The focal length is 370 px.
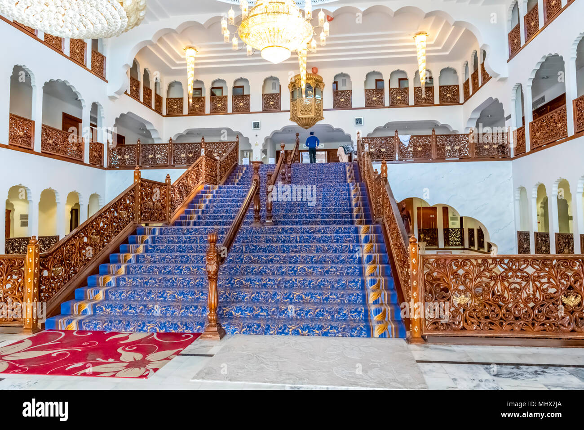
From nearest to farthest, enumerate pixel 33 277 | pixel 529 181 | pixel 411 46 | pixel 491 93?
pixel 33 277 < pixel 529 181 < pixel 491 93 < pixel 411 46

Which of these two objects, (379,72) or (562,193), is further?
(379,72)

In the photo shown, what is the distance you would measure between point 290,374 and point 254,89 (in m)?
13.5

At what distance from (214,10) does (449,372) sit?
11.4 meters

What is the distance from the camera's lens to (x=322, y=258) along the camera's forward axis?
208 inches

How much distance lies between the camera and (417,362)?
3135 mm

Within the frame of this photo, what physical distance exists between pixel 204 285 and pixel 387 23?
11.0 m

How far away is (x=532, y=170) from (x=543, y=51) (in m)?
2.64

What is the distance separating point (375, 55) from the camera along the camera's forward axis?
1361 cm

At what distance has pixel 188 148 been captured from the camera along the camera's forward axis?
37.0 feet

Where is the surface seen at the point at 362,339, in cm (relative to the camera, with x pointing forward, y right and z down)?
(379, 72, 128)

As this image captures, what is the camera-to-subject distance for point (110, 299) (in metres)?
4.72

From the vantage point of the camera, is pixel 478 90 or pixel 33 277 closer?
pixel 33 277

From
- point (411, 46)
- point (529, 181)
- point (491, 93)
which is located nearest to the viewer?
point (529, 181)

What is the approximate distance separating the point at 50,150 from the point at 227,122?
274 inches

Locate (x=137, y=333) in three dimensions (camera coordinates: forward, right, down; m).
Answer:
(4.02, -1.68, 1.29)

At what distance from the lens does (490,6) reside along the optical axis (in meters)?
10.2

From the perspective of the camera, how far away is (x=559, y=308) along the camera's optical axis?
11.9 feet

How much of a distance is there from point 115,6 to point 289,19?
3010mm

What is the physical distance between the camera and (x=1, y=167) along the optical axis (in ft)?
24.4

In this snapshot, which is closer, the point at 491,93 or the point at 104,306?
the point at 104,306

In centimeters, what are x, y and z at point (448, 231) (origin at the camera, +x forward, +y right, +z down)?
(1538, 651, 68)

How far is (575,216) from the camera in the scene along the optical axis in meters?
7.25
